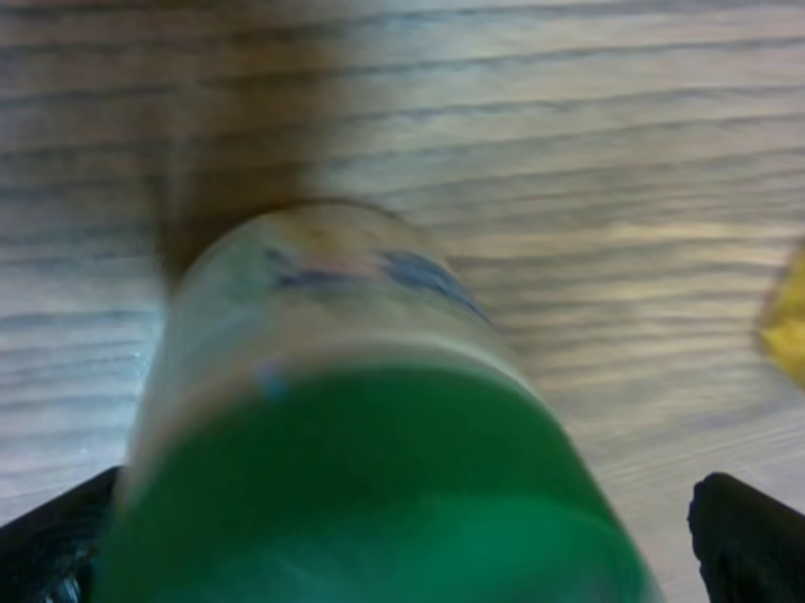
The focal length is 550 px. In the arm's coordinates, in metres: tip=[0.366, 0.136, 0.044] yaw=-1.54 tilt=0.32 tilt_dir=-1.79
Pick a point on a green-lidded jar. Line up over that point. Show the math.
Green-lidded jar: at (358, 471)
Going straight down, the gripper lands at: (373, 345)
Offset right in the picture ≈ -0.015 m
Offset up in the picture ≈ 0.035 m (as if seen from straight overhead; perspective puts the point's pixel below the landing spot)
Picture right, in the arm's axes = (cos(yaw), sin(yaw)) = (cos(-1.54), sin(-1.54)) = (0.031, -1.000)
Picture up, in the arm's axes = (-sin(yaw), cos(yaw)) = (1.000, 0.031)
Move = offset right × picture right + offset up × picture up = -0.015 × (0.031, -1.000) + 0.035 × (1.000, 0.031) = (0.035, 0.016) m
Target = tip + move = (0.366, 0.136) + (0.035, 0.016) = (0.401, 0.152) m
Length of the move = √(0.035² + 0.016²) = 0.038 m
Lined up to begin with (within 0.02 m)? 0.038 ≥ 0.02, so no
